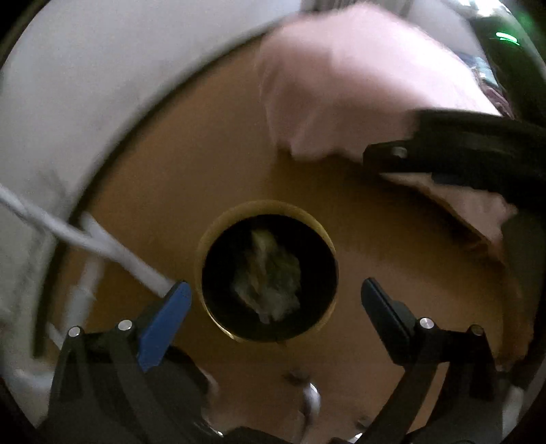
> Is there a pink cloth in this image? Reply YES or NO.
YES
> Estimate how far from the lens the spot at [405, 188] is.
0.619 m or so.
